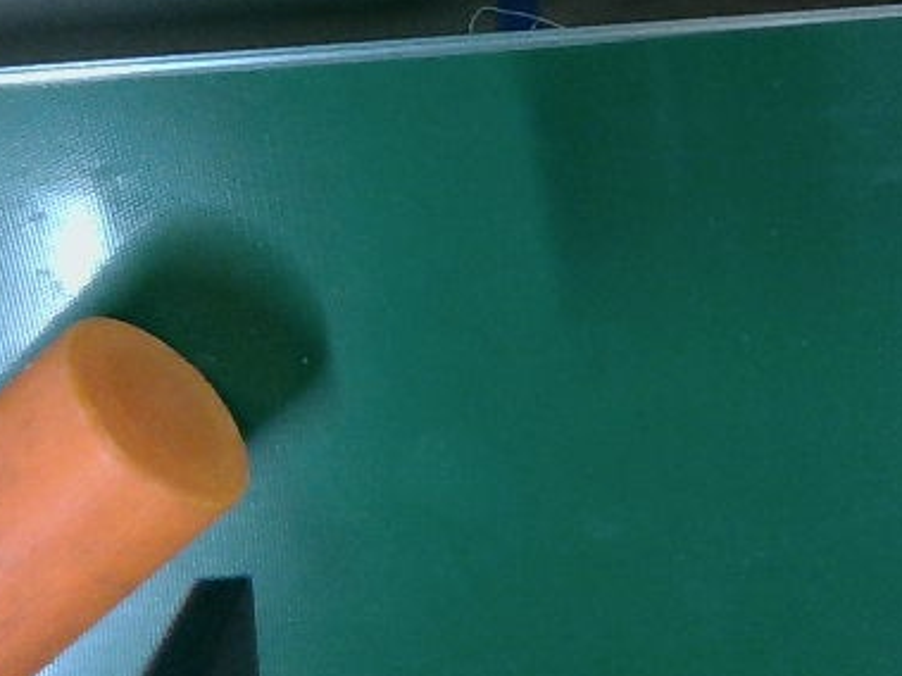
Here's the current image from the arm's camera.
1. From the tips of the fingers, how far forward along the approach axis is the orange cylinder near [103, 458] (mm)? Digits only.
31
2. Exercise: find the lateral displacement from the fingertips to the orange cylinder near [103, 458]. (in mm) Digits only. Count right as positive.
-81
